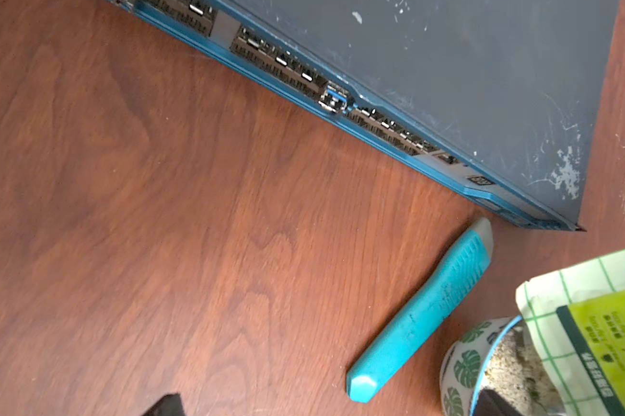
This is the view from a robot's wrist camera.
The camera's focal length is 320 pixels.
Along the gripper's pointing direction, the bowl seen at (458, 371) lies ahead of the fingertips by 8 centimeters.
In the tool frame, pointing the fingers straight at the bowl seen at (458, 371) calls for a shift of 8 centimeters to the right and 9 centimeters down.
